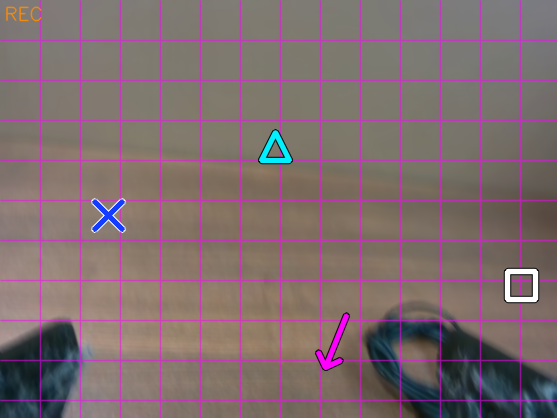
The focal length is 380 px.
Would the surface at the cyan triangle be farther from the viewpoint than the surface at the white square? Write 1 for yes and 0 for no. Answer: 1
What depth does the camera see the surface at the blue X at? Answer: About 42.9cm
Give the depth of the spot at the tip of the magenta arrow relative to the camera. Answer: About 30.4cm
